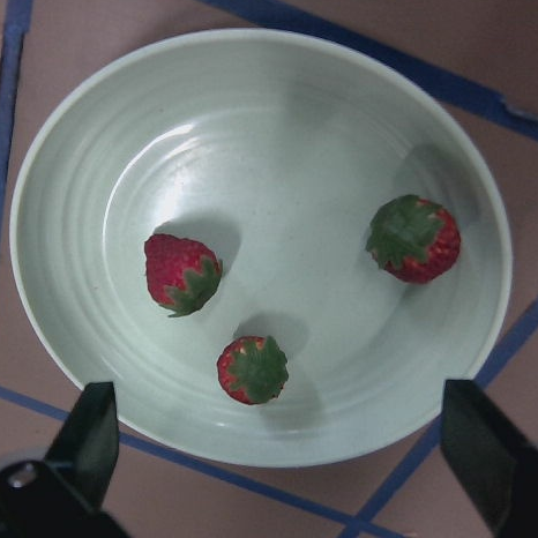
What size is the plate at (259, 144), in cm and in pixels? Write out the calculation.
Physical size ≈ 18.8 cm
Opposite edges: (10, 247), (509, 247)
Apparent size = 509 - 10 = 499 px
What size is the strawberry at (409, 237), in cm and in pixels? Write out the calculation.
Physical size ≈ 3.2 cm
Opposite edges: (373, 219), (455, 260)
Apparent size = √((455 - 373)² + (260 - 219)²) = 92 px
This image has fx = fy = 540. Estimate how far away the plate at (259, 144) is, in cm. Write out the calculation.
Distance = focal length · physical size / apparent size = 540 · 18.8 / 499 = 20.3 cm
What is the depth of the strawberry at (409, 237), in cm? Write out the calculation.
Distance = focal length · physical size / apparent size = 540 · 3.2 / 92 = 18.8 cm
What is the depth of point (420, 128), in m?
0.179
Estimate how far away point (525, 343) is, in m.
0.236
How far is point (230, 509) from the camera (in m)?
0.326
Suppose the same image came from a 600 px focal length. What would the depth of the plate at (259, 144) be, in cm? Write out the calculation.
Distance = focal length · physical size / apparent size = 600 · 18.8 / 499 = 22.6 cm
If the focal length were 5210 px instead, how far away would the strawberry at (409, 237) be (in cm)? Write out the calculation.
Distance = focal length · physical size / apparent size = 5210 · 3.2 / 92 = 181.2 cm
